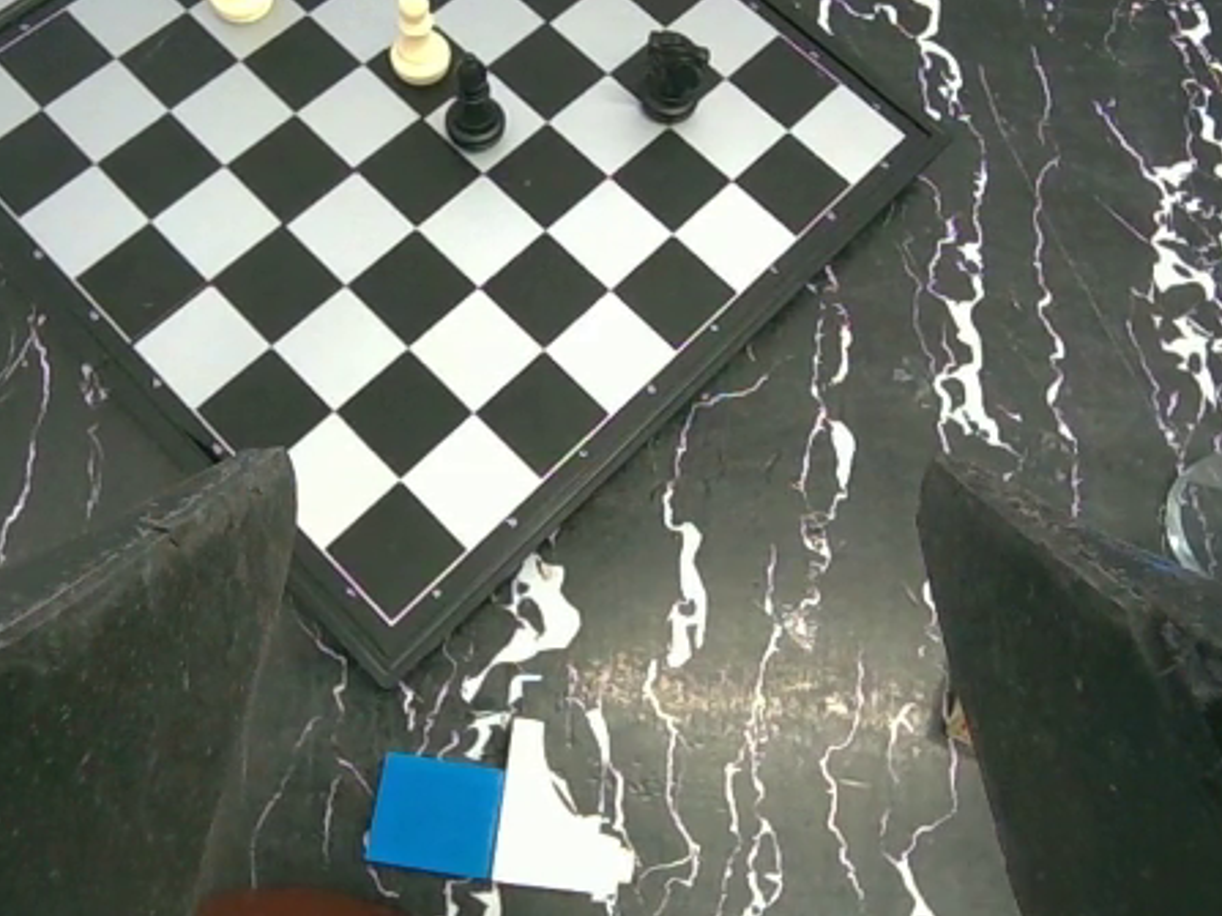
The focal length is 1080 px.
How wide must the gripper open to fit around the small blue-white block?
1.5 inches.
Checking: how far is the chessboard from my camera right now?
15.9 inches.
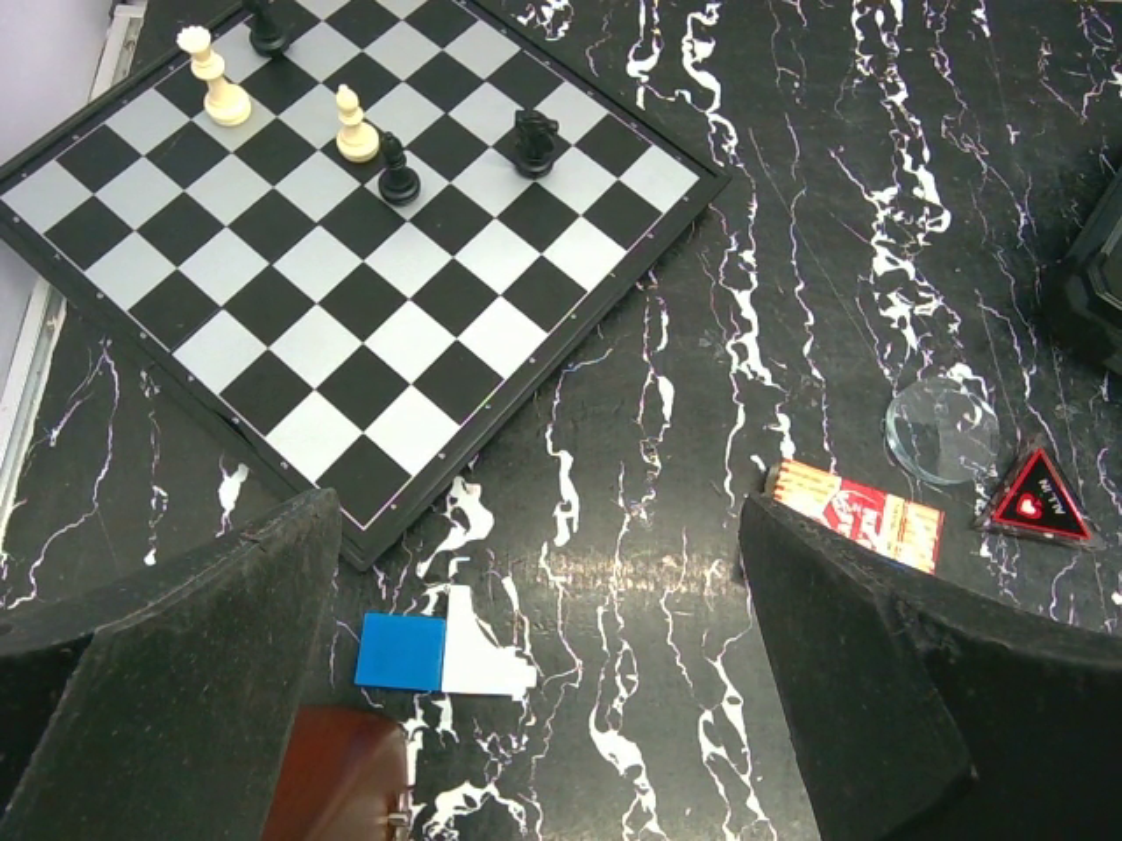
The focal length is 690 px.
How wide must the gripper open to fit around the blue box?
1.5 inches.
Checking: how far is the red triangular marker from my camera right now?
15.0 inches.
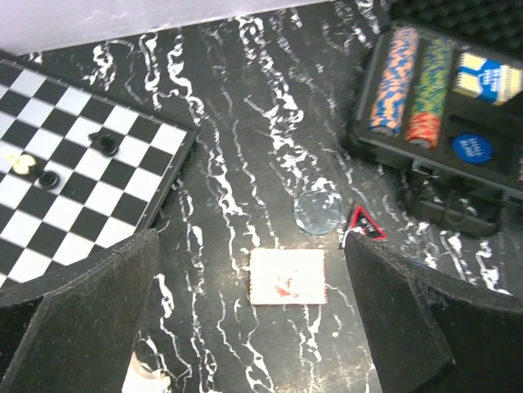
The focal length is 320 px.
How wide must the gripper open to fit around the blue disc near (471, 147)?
2.0 inches.
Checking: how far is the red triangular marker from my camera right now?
16.9 inches.
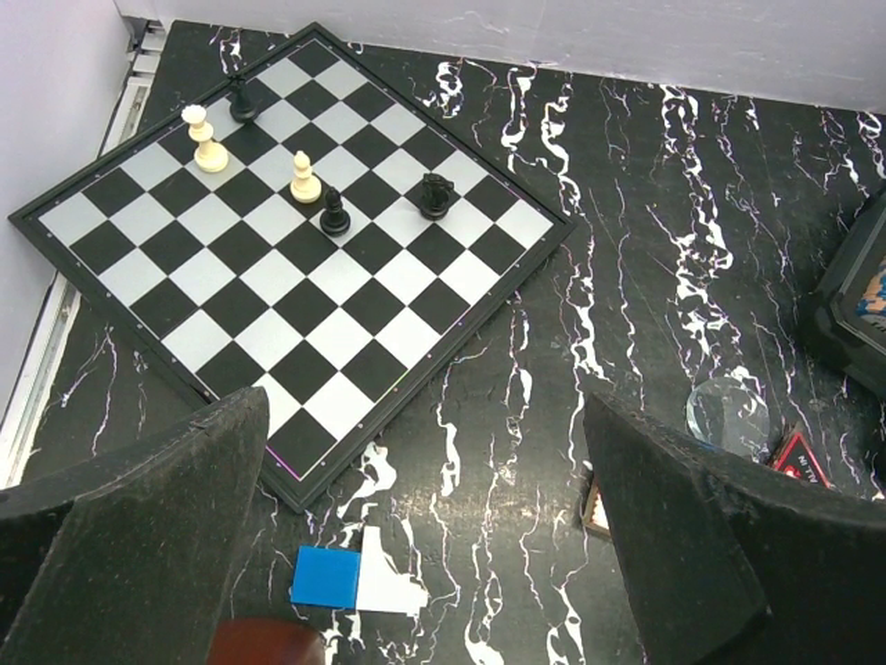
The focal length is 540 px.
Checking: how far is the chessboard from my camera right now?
16.0 inches.
